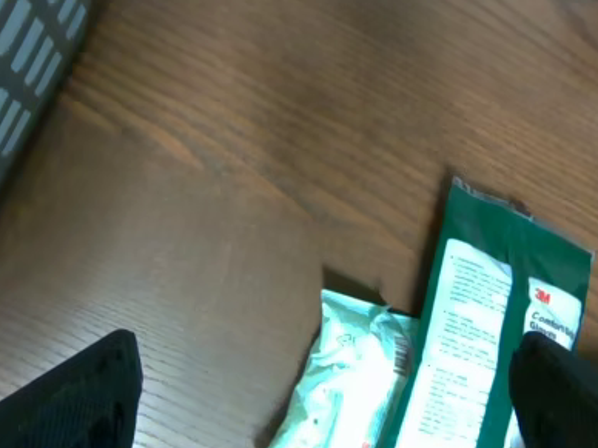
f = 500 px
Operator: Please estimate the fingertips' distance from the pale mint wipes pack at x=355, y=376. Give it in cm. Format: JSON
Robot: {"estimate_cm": 21.9}
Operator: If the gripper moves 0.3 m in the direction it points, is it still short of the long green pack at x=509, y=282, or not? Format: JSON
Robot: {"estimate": false}
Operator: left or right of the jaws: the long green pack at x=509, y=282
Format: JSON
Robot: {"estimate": "right"}
